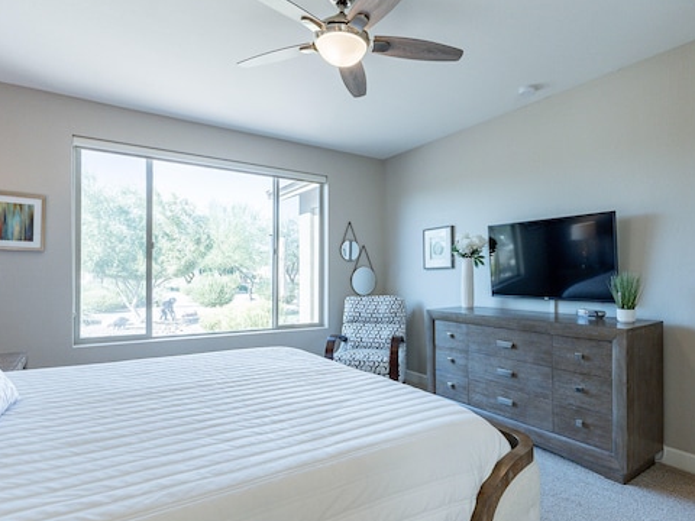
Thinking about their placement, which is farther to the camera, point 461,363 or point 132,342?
point 132,342

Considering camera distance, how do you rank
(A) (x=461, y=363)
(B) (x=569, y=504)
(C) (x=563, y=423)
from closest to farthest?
1. (B) (x=569, y=504)
2. (C) (x=563, y=423)
3. (A) (x=461, y=363)

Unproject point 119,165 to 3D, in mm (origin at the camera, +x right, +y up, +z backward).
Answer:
(-2021, 846, -3912)

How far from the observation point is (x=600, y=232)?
8.82 ft

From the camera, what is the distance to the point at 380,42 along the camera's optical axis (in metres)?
2.04

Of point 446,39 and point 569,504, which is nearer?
point 569,504

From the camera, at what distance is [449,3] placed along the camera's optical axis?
7.12ft

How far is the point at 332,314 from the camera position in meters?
4.79

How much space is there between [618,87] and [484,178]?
1.32 meters

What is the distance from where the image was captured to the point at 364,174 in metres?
5.10

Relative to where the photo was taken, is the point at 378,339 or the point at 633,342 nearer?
the point at 633,342

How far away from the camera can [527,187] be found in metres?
3.41

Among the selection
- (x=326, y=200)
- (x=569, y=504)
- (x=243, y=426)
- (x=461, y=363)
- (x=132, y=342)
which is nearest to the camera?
(x=243, y=426)

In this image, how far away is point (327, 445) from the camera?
122cm

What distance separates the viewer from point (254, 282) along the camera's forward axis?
4509 millimetres

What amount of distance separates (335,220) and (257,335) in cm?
157

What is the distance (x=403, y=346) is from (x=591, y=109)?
8.66ft

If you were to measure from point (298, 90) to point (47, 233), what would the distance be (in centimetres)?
233

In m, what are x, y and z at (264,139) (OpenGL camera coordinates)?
(-0.86, 1.28, -4.46)

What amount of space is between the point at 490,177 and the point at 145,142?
317 centimetres

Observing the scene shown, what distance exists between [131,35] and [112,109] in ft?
4.45

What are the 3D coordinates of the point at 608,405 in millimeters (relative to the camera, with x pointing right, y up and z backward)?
(1573, -874, -2258)

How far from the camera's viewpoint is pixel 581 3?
6.84 ft
